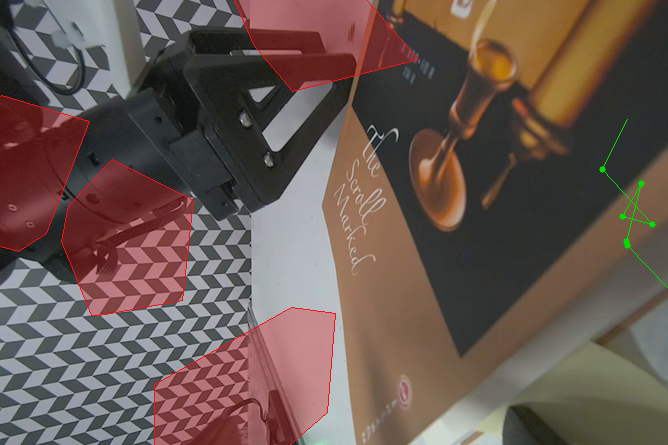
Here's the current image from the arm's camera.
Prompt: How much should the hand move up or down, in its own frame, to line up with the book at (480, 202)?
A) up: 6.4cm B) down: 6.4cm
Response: A

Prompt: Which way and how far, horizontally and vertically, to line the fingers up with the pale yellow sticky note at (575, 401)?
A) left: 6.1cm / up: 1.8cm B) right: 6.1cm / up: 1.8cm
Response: B

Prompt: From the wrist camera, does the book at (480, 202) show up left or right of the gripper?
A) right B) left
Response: A

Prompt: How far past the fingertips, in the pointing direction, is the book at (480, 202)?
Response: 0.6cm

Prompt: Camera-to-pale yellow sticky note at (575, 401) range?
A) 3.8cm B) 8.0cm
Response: B

